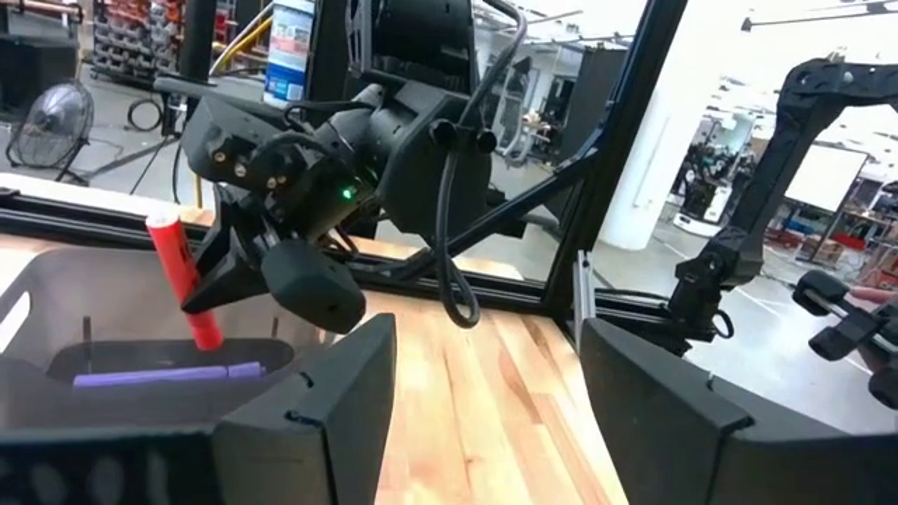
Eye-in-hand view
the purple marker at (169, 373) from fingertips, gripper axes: left: 0.201 m, down: 0.122 m and forward: 0.160 m
